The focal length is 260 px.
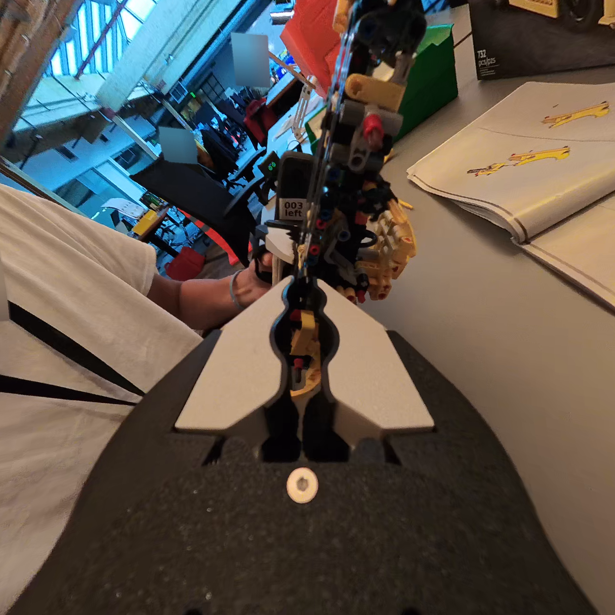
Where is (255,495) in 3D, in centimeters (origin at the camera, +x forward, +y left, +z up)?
(4.8, 1.0, -3.5)

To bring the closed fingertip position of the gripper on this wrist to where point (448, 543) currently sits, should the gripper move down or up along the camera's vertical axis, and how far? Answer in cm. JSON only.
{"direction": "down", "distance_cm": 5.4}

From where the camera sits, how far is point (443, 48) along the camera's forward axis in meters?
0.422

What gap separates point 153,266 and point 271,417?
466 millimetres

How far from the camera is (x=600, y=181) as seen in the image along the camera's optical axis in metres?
0.217

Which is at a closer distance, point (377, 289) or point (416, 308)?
point (377, 289)

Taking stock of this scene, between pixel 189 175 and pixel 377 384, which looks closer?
pixel 377 384

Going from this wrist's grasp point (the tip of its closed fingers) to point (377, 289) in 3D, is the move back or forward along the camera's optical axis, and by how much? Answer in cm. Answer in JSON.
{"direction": "forward", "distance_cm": 2.1}

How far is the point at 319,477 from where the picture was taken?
5.1 cm

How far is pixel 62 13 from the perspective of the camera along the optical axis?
3384mm

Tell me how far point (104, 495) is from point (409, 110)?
2.094 feet

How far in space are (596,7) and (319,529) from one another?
21.10 inches

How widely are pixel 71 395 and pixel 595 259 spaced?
49.3 cm

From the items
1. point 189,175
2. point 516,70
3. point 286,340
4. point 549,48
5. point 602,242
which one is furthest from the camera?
point 189,175

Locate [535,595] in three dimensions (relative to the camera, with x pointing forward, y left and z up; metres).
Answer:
(0.038, -0.033, -0.042)

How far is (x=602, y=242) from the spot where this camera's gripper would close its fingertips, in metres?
0.241

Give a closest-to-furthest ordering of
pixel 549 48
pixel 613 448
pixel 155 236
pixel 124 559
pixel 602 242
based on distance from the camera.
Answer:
pixel 124 559 < pixel 613 448 < pixel 602 242 < pixel 549 48 < pixel 155 236

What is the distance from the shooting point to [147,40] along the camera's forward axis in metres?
4.845

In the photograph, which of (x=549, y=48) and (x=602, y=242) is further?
(x=549, y=48)

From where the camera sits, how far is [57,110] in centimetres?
470.1

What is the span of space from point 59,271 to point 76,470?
22.7cm

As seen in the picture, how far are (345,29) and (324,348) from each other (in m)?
0.124

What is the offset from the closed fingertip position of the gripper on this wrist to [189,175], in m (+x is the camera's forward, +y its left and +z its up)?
(1.135, 0.590, 0.644)

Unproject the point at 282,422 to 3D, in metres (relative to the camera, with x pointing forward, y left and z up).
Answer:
(0.279, 0.027, -0.124)

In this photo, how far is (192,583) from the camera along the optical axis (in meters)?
0.039

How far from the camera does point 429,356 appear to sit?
0.792 ft

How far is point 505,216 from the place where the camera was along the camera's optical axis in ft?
0.786
